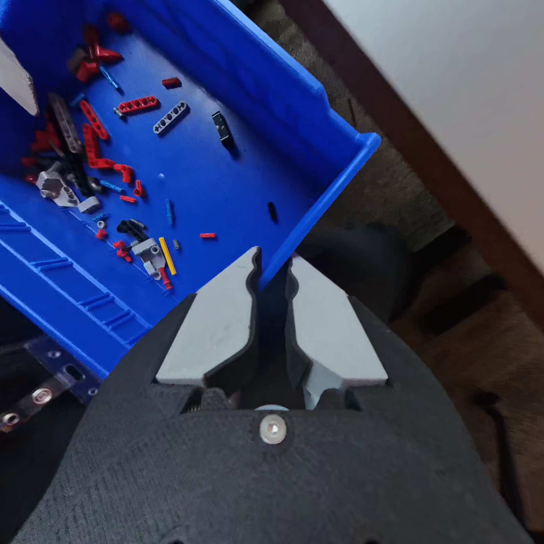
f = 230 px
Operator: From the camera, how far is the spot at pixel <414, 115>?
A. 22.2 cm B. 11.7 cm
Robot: B
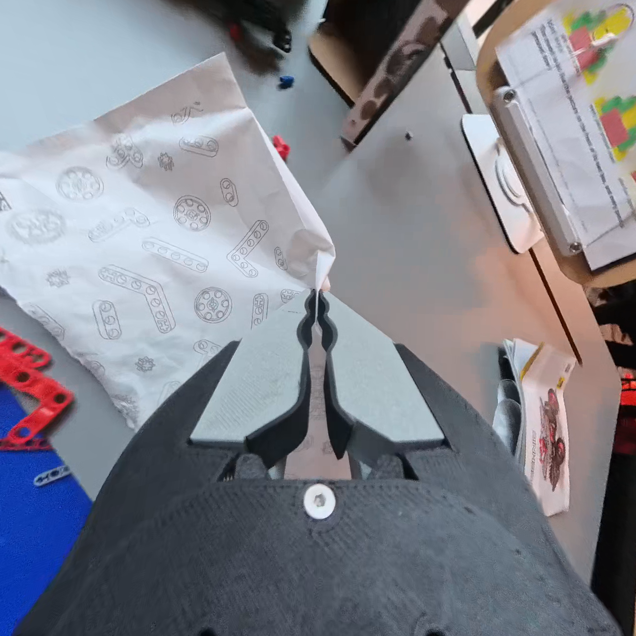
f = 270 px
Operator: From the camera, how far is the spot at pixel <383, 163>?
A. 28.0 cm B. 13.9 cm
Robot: A
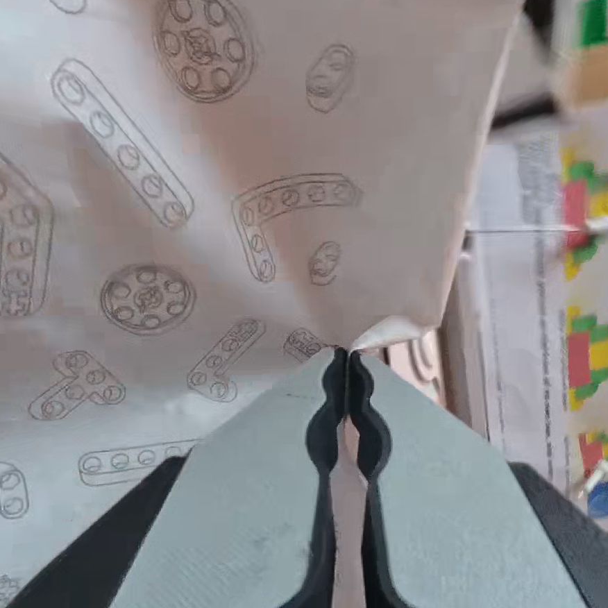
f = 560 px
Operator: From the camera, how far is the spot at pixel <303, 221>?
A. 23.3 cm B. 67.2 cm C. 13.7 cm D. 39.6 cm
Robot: C
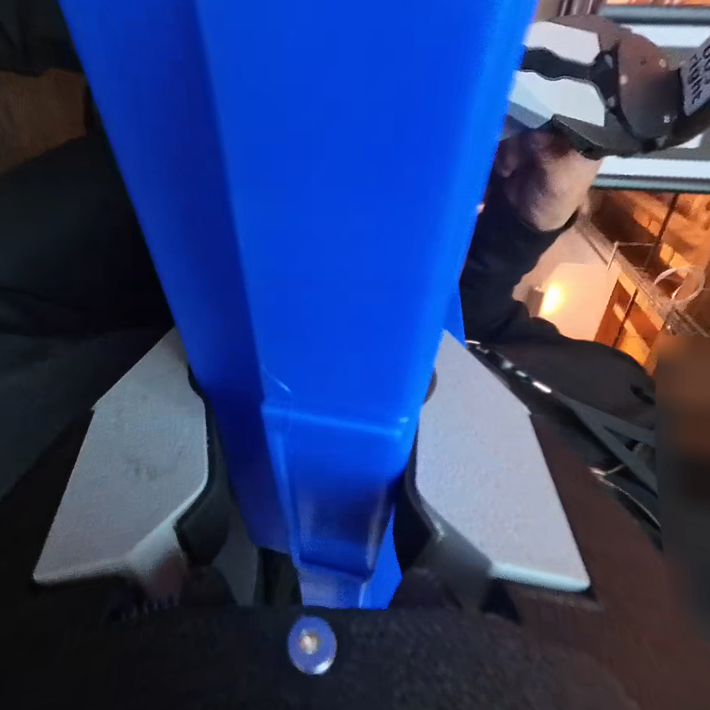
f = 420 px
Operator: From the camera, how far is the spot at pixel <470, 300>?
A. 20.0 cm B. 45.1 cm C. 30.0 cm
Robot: B
